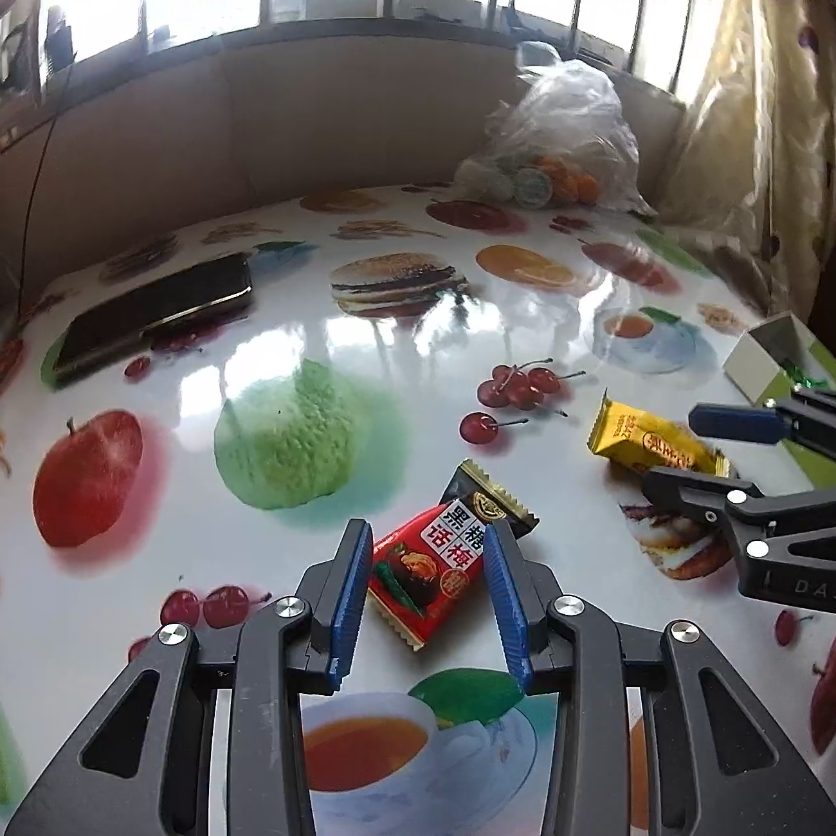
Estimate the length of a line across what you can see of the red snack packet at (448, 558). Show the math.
Physical size ≈ 3.0 cm
Edges: (409, 522), (473, 581)
Apparent size = √((473 - 409)² + (581 - 522)²) = 87 px
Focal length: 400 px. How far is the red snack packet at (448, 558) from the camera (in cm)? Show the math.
Depth = focal length · physical size / apparent size = 400 · 3.0 / 87 = 13.8 cm
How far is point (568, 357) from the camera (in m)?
0.217
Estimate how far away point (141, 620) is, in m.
0.112
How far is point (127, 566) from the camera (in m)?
0.124
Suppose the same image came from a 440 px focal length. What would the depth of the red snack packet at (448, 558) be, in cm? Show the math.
Depth = focal length · physical size / apparent size = 440 · 3.0 / 87 = 15.2 cm
